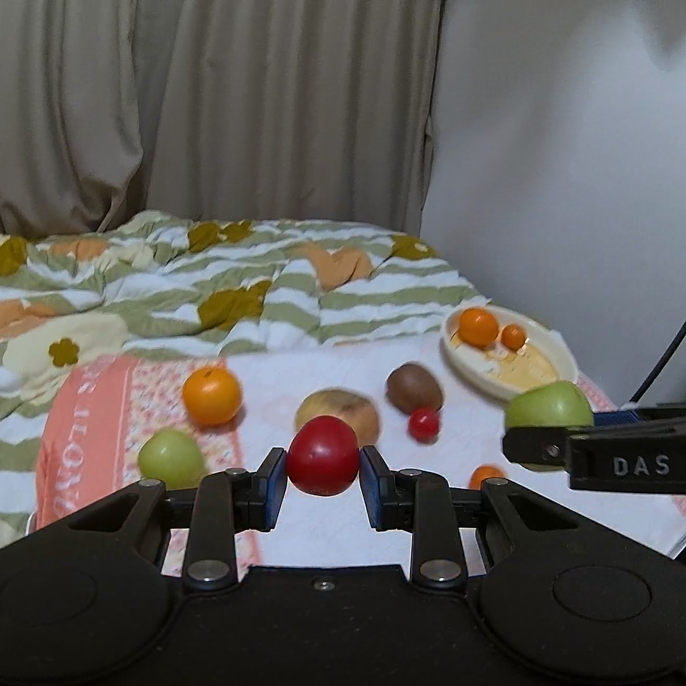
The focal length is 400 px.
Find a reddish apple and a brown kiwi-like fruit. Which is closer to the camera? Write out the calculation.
Reddish apple: at (324, 460), depth ≈ 14.3 cm
Brown kiwi-like fruit: at (411, 387), depth ≈ 39.0 cm
Compare the depths: 14.3 < 39.0
Answer: reddish apple
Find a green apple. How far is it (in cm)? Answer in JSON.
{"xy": [558, 403], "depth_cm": 17.0}
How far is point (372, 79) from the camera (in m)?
1.208
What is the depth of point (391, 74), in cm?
118.9
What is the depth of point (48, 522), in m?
0.228
